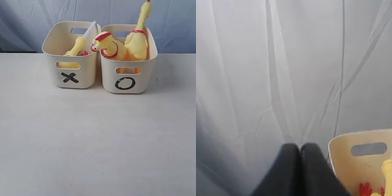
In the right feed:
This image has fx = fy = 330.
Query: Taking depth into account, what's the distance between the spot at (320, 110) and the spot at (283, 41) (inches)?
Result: I'd say 7.6 inches.
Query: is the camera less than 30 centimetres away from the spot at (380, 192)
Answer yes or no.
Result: No.
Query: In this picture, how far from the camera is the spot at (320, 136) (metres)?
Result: Looks like 0.840 metres.
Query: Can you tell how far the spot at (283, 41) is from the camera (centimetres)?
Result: Estimated at 75.1 centimetres.
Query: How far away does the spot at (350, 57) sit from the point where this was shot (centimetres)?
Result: The camera is 77.3 centimetres from the spot at (350, 57).
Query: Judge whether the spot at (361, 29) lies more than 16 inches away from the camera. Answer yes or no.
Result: Yes.
